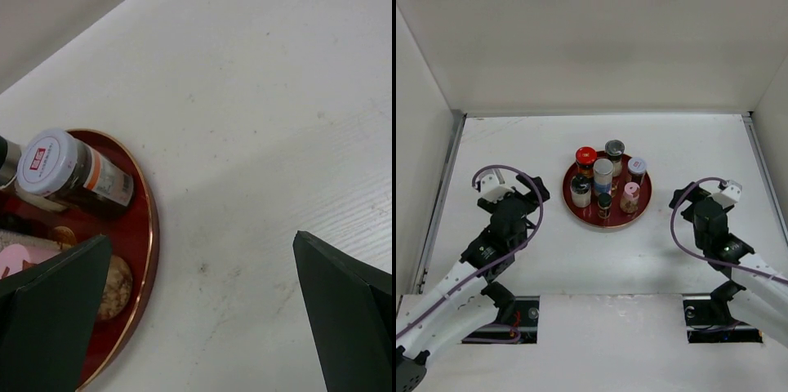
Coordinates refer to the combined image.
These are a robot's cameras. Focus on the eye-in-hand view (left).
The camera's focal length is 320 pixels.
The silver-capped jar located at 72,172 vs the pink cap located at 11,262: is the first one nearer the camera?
no

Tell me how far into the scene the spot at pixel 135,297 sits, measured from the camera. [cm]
30.5 centimeters

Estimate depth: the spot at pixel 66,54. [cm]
50.9 centimeters

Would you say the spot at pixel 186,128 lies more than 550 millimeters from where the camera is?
no

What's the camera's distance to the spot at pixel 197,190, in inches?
12.5 inches

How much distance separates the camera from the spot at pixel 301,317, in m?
0.236 meters

